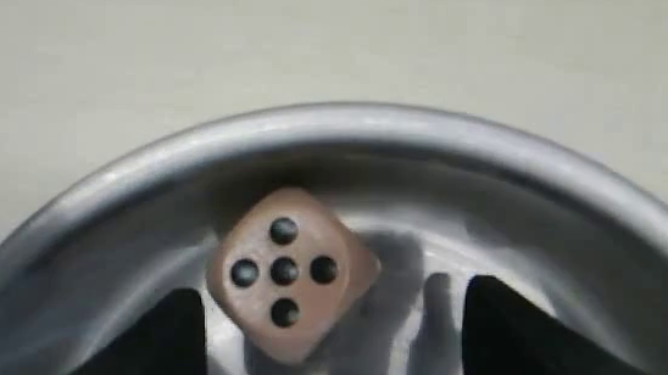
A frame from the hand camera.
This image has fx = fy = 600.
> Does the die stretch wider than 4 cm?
No
